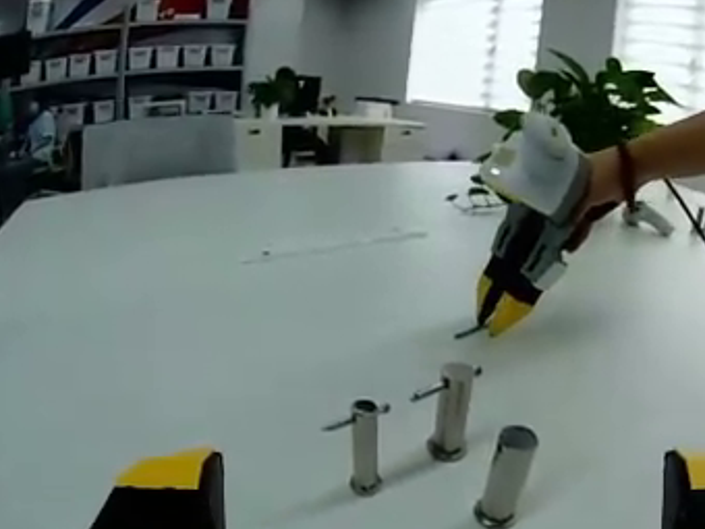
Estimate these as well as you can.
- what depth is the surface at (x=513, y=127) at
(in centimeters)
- 84.7cm
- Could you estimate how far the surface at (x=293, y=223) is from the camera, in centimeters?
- 71.8cm
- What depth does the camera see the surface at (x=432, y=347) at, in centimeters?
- 38.4cm
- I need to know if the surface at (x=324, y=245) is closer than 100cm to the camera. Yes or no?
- Yes
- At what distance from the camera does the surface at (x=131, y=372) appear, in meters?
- 0.329m
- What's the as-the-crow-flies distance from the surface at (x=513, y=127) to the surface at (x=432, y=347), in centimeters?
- 64.3cm
